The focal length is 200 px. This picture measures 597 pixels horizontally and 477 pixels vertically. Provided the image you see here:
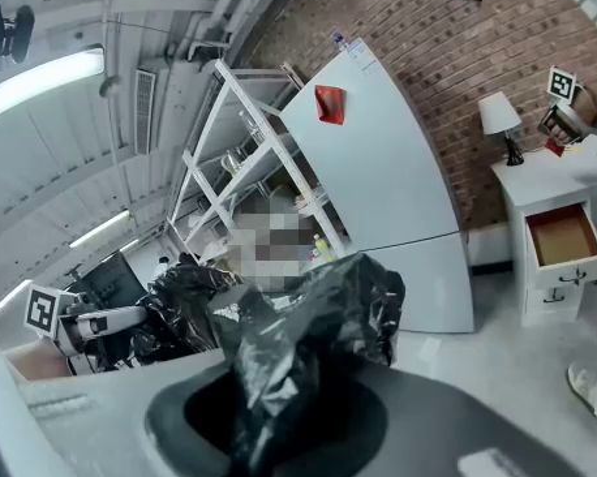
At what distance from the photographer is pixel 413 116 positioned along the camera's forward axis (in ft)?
2.085

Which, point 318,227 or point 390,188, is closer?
point 390,188

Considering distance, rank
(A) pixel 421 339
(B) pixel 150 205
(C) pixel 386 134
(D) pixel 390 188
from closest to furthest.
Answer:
1. (C) pixel 386 134
2. (D) pixel 390 188
3. (A) pixel 421 339
4. (B) pixel 150 205

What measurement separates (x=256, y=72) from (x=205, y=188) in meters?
1.069

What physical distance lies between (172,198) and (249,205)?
259.3 cm

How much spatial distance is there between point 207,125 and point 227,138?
41.0cm

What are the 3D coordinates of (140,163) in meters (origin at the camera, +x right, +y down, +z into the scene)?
(-2.563, -1.286, 2.513)

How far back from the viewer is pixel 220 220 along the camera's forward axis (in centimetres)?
330.9

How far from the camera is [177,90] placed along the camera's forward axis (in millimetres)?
1426

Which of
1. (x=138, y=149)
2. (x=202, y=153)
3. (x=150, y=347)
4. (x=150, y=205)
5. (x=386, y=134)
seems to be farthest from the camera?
(x=150, y=205)

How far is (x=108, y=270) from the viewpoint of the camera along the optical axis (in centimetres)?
162.9

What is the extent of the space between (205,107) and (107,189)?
228.8 cm

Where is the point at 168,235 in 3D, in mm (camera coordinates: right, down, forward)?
(-3691, -120, 4878)

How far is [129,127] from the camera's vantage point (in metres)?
1.683

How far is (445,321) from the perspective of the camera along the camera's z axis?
97.4 centimetres

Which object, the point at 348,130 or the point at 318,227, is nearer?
the point at 348,130

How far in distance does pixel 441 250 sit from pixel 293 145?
118.7 centimetres

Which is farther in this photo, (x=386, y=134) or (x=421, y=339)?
(x=421, y=339)

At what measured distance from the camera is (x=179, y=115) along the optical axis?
69.90 inches

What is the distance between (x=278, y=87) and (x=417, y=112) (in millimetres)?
1008

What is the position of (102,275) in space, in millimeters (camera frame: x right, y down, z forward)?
(-2220, 415, 1566)

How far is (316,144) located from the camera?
36.12 inches

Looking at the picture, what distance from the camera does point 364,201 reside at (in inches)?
37.16
